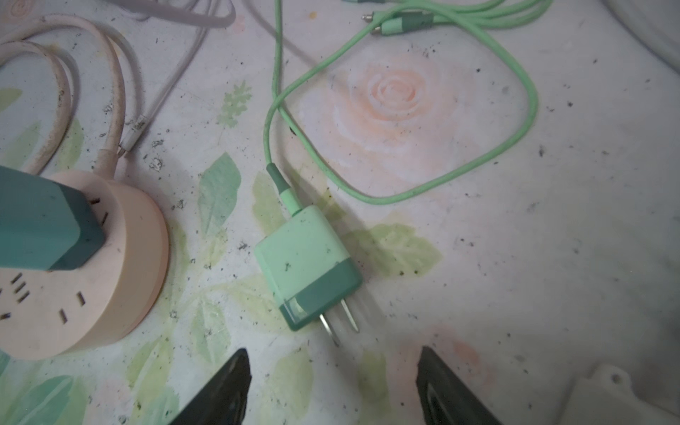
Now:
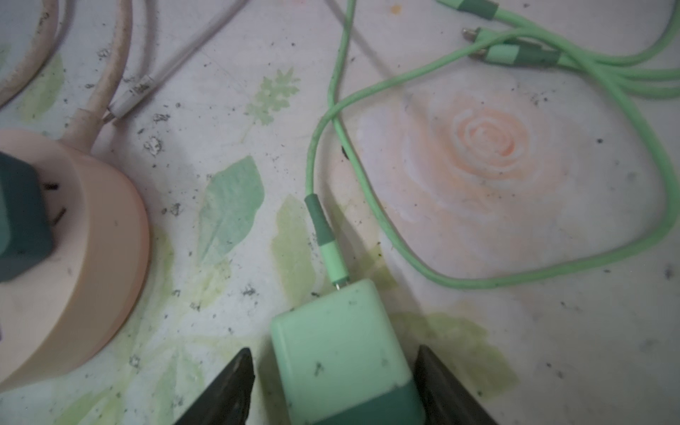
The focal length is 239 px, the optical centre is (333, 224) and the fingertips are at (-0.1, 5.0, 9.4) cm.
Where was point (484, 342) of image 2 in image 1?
[414, 236]
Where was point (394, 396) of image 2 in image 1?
[337, 269]
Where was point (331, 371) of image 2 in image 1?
[295, 265]
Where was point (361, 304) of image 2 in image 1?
[309, 220]
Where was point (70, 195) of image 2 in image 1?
[108, 204]
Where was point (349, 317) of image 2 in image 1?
[302, 229]
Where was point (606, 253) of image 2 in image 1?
[493, 150]
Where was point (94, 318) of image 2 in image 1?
[140, 283]
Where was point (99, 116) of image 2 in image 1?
[115, 151]
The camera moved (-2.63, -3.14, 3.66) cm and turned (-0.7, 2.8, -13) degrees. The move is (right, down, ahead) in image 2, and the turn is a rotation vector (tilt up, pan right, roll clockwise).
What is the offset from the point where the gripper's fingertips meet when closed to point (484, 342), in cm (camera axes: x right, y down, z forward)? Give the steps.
In image 1: (414, 236)
Lens distortion: small
Corrected for the turn = (414, 236) rotated by (0.7, -2.8, 13) degrees = (397, 249)
Disparity in y = 249 - 342 = -93 px
Pixels from centre = 249 - 224 = 25 px
Depth = (focal length · move down - pixels from centre · move ahead) / disparity = (239 · (-3.14) - 25 · 3.66) / (-93) = (-750.46 - 91.5) / (-93) = -841.96 / (-93) = 9.1 cm
Right of the camera ≈ 5.8 cm
Down from the camera ≈ 4.2 cm
Offset = (right, down, depth) - fingertips = (5.8, 4.2, 9.1) - (-0.1, 5.0, 9.4) = (5.9, -0.8, -0.3) cm
Is that point where the fingertips would close? no
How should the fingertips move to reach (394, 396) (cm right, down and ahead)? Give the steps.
In image 1: (337, 269)
Lens distortion: small
Corrected for the turn = (337, 269) rotated by (0.7, -2.8, 13) degrees = (316, 264)
Disparity in y = 264 - 396 = -132 px
Pixels from centre = 264 - 224 = 40 px
Depth = (focal length · move down - pixels from centre · move ahead) / disparity = (239 · (-3.14) - 40 · 3.66) / (-132) = (-750.46 - 146.4) / (-132) = -896.86 / (-132) = 6.8 cm
Right of the camera ≈ 1.7 cm
Down from the camera ≈ 4.6 cm
Offset = (right, down, depth) - fingertips = (1.7, 4.6, 6.8) - (-0.1, 5.0, 9.4) = (1.8, -0.4, -2.6) cm
Is that point where the fingertips would close? maybe
